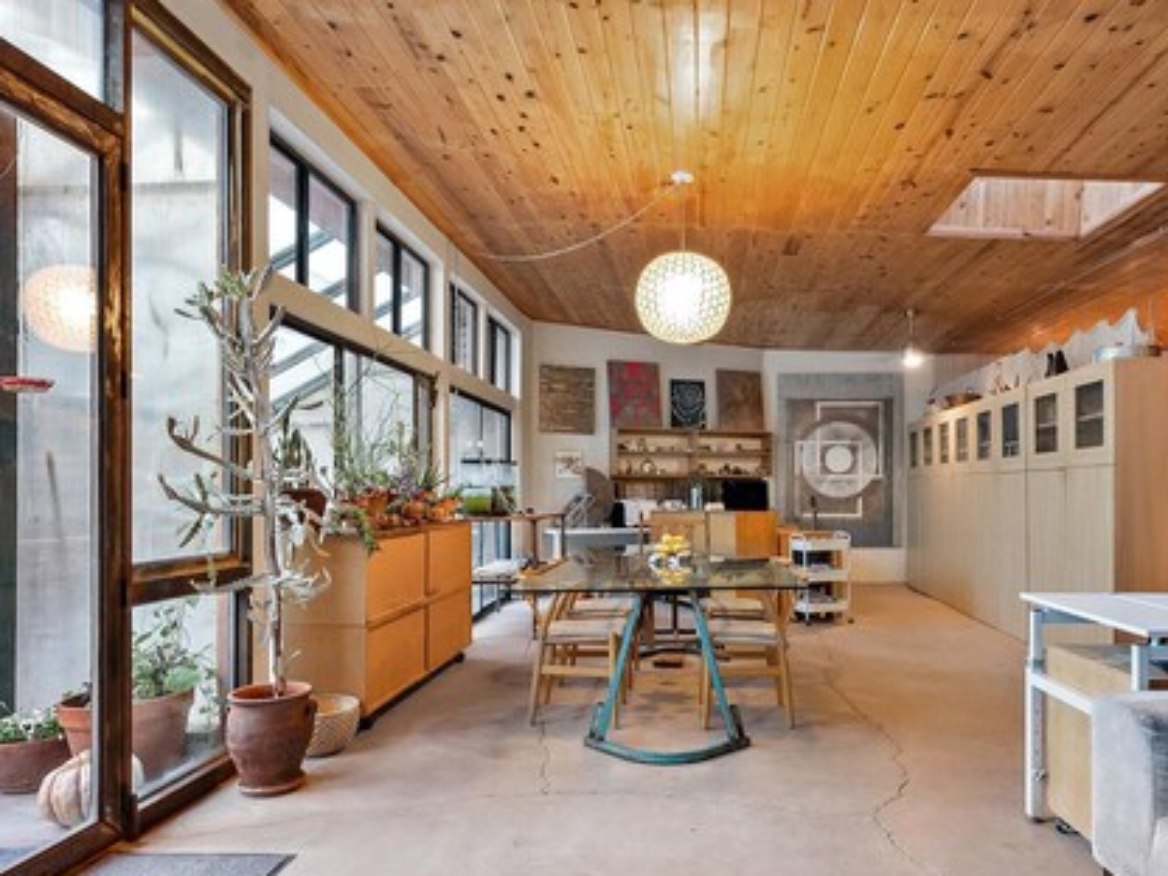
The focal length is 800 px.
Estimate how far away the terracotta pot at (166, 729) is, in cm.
293.6
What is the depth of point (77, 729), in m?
2.76
